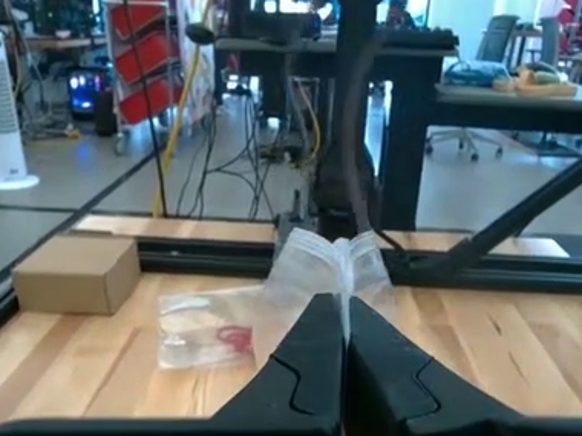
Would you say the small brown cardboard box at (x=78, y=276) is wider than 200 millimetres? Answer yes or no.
No
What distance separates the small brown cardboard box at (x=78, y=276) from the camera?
54.2 centimetres
